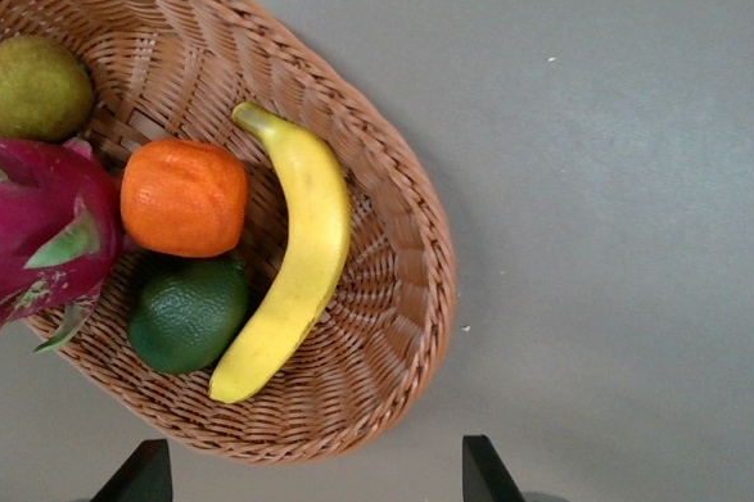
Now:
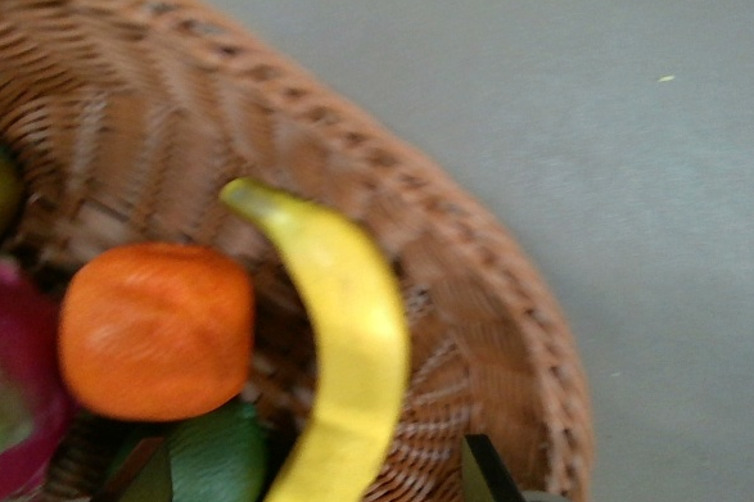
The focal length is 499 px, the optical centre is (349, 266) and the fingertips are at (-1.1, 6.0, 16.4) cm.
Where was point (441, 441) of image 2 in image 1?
[372, 308]
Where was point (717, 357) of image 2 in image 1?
[571, 265]
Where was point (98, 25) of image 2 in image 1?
out of view
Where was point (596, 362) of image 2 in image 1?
[489, 262]
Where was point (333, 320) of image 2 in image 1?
[299, 204]
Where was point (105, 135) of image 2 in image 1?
[154, 64]
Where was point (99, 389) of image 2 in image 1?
[142, 227]
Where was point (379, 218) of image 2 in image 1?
[337, 140]
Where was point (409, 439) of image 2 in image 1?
[349, 304]
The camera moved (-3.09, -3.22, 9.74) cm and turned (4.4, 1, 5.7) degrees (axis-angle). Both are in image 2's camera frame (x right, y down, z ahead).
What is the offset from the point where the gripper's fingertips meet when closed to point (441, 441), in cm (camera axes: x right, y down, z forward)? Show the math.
Match in image 1: (372, 308)
Lens distortion: small
Corrected for the turn = (372, 308) rotated by (-4.4, -1, -5.7) degrees = (369, 345)
Parallax in y = 345 - 441 = -96 px
Pixels from centre = 345 - 266 = 79 px
Depth = (focal length * move down - pixels from centre * move ahead) / parallax = (499 * (-3.22) - 79 * 9.74) / (-96) = (-1606.78 - 769.46) / (-96) = -2376.24 / (-96) = 24.8 cm
Right of the camera = (x - centre x) * depth / focal length = (441 - 349) * 24.8 / 499 = 4.6 cm
Down from the camera = (y - centre y) * depth / focal length = (441 - 266) * 24.8 / 499 = 8.7 cm
From the fingertips = (right, down, depth) - fingertips = (4.6, 8.7, 24.8) - (-1.1, 6.0, 16.4) = (5.7, 2.7, 8.4) cm
Between the fingers? no
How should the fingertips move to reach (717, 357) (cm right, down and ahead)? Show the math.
Match in image 1: (571, 265)
Lens distortion: small
Corrected for the turn = (571, 265) rotated by (-4.4, -1, -5.7) degrees = (562, 282)
Parallax in x = 562 - 717 = -155 px
Pixels from centre = 562 - 349 = 213 px
Depth = (focal length * move right - pixels from centre * move ahead) / parallax = (499 * (-3.09) - 213 * 9.74) / (-155) = (-1541.91 - 2074.62) / (-155) = -3616.53 / (-155) = 23.3 cm
Right of the camera: about 17.4 cm
Down from the camera: about 4.3 cm
From the fingertips = (right, down, depth) - fingertips = (17.4, 4.3, 23.3) - (-1.1, 6.0, 16.4) = (18.5, -1.7, 6.9) cm
Between the fingers? no
